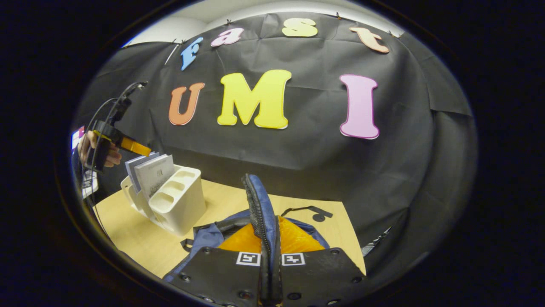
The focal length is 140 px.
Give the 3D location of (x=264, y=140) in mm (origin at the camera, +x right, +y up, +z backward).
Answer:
(-40, 82, -598)

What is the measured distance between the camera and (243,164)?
2.135 feet

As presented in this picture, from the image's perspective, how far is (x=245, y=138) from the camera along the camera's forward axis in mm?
619

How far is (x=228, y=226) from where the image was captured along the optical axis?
1.202 feet

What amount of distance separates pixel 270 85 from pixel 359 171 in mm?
584

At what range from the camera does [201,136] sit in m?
0.680

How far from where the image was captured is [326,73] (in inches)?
17.65

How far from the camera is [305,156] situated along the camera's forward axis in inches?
22.04

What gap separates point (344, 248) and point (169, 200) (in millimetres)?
625

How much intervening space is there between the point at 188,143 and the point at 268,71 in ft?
2.087

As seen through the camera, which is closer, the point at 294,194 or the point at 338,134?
the point at 338,134

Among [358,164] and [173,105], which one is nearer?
[358,164]

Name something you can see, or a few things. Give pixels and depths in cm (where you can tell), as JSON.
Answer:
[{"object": "books", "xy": [153, 172]}, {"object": "bookshelf", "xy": [179, 200], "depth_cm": 31.6}]

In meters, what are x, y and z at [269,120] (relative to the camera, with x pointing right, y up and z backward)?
(-0.017, 0.180, -0.571)

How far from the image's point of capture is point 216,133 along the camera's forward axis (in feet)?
2.150

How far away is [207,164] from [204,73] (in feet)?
2.075

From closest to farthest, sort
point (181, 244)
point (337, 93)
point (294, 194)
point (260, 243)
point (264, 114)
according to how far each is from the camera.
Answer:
1. point (260, 243)
2. point (181, 244)
3. point (337, 93)
4. point (264, 114)
5. point (294, 194)

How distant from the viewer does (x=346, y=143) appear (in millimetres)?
488
